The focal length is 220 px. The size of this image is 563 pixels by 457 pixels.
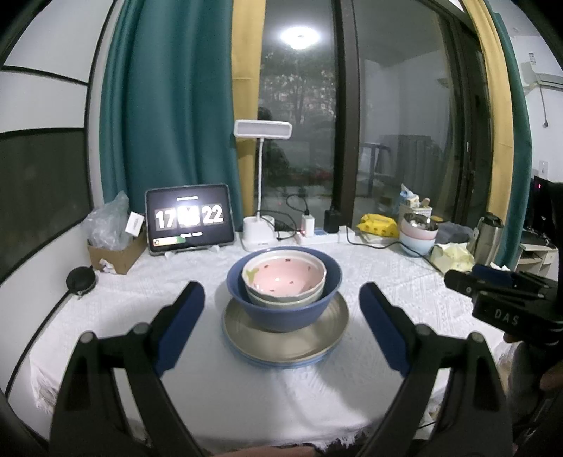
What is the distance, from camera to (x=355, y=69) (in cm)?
61.0

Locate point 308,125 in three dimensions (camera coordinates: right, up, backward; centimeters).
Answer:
(10.5, 37.6, -73.7)

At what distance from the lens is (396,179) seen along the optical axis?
34.59 inches

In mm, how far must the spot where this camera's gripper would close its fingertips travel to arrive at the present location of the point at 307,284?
224

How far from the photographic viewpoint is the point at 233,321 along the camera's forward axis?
305 millimetres

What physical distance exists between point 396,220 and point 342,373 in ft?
2.18

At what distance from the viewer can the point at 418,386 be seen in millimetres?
44

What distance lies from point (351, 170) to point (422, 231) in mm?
361

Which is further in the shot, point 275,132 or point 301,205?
point 301,205

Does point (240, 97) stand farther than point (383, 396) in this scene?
Yes

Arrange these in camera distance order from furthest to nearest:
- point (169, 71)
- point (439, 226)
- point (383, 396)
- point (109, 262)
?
point (439, 226) > point (169, 71) > point (109, 262) > point (383, 396)

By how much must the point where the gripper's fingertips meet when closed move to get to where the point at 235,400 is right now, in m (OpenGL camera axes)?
(-0.054, -0.178, -0.067)

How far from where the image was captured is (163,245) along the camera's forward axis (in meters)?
0.51

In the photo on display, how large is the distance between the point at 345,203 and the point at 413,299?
1.589 ft

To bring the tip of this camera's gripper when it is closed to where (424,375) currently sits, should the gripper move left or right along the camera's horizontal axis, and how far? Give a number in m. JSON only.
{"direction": "right", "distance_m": 0.049}

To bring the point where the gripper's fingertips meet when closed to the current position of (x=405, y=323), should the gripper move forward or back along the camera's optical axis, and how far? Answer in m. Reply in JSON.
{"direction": "back", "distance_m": 0.056}

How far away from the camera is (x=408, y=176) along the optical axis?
0.89 m

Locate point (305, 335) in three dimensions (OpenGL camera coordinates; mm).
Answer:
(40, -168, -302)

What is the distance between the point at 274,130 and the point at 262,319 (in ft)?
1.51

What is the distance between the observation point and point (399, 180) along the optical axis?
0.88 metres

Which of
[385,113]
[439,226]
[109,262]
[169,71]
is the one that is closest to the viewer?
[109,262]

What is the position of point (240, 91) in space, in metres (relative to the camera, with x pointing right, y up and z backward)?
(-0.107, 0.372, -0.503)

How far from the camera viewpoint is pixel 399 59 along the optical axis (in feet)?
2.11

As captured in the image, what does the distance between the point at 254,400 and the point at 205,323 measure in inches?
6.38

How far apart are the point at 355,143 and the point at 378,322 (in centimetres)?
75.5

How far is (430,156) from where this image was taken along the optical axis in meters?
0.88

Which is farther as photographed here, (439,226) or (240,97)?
(439,226)
